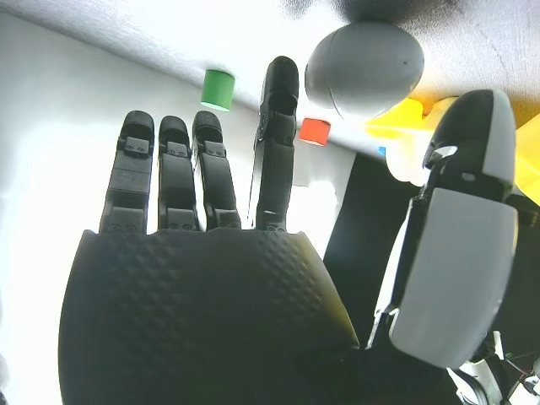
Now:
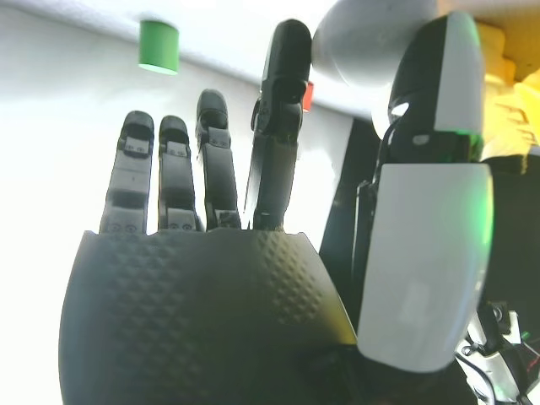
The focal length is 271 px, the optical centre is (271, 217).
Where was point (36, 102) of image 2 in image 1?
[101, 122]
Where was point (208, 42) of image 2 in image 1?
[254, 88]
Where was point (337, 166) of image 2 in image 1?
[339, 194]
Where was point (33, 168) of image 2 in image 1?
[89, 177]
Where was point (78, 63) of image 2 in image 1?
[139, 93]
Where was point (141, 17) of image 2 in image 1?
[206, 65]
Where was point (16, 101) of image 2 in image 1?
[86, 120]
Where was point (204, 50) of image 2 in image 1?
[246, 92]
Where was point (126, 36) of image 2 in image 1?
[183, 76]
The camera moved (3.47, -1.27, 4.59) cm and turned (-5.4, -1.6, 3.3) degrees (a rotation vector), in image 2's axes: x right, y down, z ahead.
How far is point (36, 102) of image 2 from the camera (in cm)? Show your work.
Match in image 1: (101, 122)
Lens distortion: too large to triangulate
Estimated depth ≈ 24.0 cm
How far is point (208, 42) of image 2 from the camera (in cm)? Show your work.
Match in image 1: (254, 88)
Lens distortion: small
Corrected for the turn = (254, 88) rotated by (5.4, 1.6, -3.3) degrees = (252, 56)
Disparity in x = 252 − 208 = 44 px
Pixels from centre = 252 − 271 = -19 px
Depth = (focal length × move right − pixels from centre × move ahead) ÷ disparity = (271 × 3.47 − (-19) × 4.59) ÷ 44 = (940.37 − (-87.21)) ÷ 44 = 1027.58 ÷ 44 = 23.4 cm
